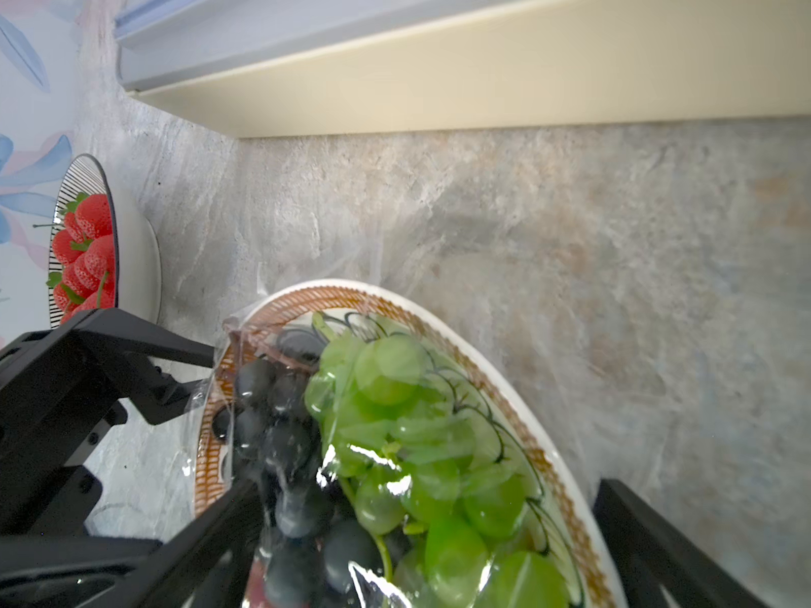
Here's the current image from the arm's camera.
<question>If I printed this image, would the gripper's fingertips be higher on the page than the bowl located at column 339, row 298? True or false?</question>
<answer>False.</answer>
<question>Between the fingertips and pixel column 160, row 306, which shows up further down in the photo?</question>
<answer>The fingertips.</answer>
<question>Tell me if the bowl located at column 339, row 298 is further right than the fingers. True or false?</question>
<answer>False.</answer>
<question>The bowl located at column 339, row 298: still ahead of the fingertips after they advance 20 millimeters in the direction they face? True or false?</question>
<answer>True.</answer>
